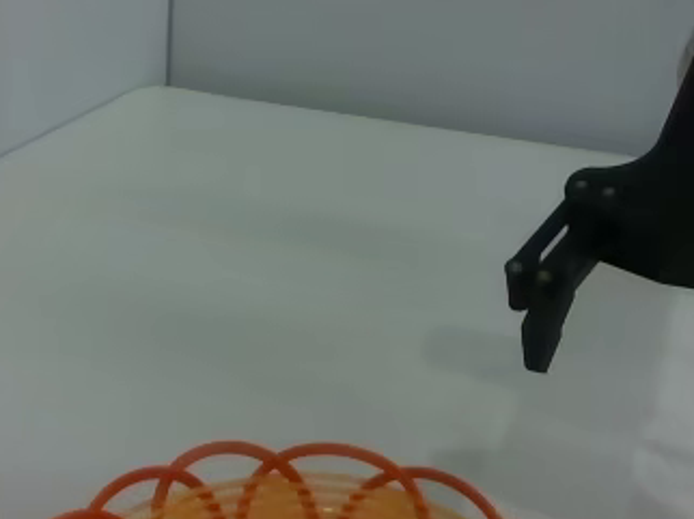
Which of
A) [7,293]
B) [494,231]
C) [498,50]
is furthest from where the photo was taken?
[498,50]

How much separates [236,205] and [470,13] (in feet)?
0.91

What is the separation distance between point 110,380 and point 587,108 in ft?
1.69

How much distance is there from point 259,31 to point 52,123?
0.726 ft

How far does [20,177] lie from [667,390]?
0.42 meters

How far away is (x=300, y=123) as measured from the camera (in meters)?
1.00

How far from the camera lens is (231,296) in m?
0.69

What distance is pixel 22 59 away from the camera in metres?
0.81

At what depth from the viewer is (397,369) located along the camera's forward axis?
2.054 ft

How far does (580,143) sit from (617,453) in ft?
1.48

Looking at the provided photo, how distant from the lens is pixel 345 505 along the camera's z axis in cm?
45.8

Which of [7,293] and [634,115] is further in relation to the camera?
[634,115]

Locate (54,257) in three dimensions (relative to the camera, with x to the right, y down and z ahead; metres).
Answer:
(-0.160, -0.001, 0.712)

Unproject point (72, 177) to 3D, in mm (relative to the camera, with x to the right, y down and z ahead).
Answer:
(-176, -53, 834)

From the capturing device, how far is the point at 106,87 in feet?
3.05

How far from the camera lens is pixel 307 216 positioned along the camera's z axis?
31.72 inches

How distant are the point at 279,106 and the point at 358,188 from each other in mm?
195

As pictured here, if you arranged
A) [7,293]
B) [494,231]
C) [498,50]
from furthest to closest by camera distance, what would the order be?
[498,50] > [494,231] > [7,293]

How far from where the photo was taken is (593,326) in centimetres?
70.4

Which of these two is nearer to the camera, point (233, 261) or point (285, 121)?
point (233, 261)

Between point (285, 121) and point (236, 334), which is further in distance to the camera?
point (285, 121)

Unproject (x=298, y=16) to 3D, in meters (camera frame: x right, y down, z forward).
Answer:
(-0.038, -0.187, 1.018)

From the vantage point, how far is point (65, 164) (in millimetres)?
855
